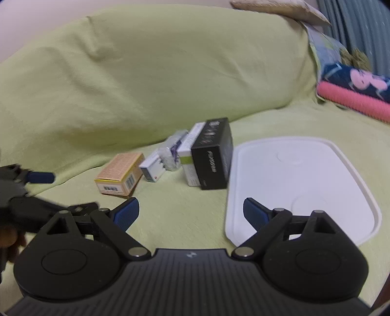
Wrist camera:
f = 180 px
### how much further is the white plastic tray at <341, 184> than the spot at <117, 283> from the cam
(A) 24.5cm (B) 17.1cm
B

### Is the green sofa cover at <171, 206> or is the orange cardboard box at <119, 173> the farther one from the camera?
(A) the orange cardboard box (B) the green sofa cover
A

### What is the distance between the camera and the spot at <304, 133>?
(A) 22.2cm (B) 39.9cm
B

